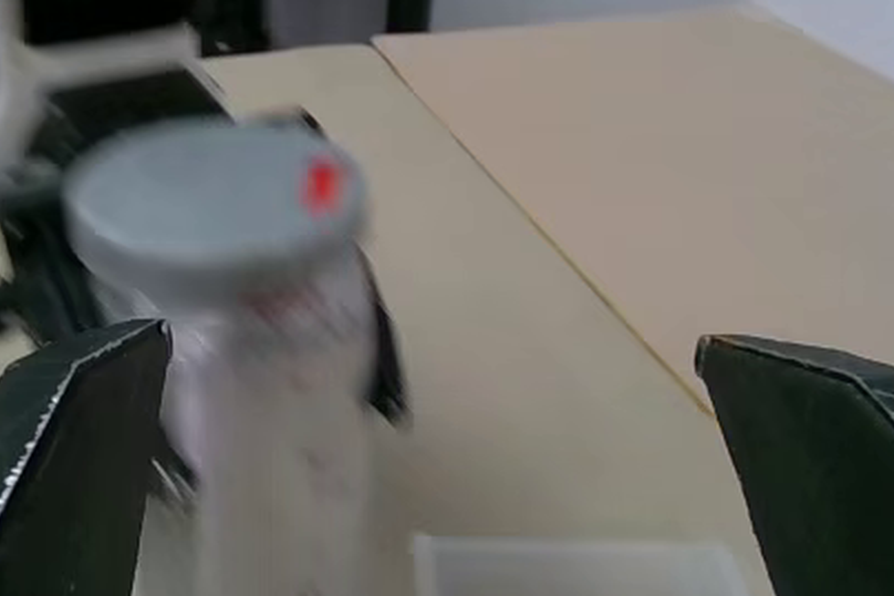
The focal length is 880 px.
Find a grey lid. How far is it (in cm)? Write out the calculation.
Location: (193, 216)
Edge pixels: (72, 238), (362, 180)
Span in the image = sqrt((362 - 72)**2 + (238 - 180)**2) = 296 px
Actual span ~ 4.8 cm
Depth = focal length * actual span / span in the image = 880 * 4.8 / 296 = 14.3 cm
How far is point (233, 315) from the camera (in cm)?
13.4
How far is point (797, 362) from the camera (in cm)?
8.3
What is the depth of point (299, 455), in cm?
15.1
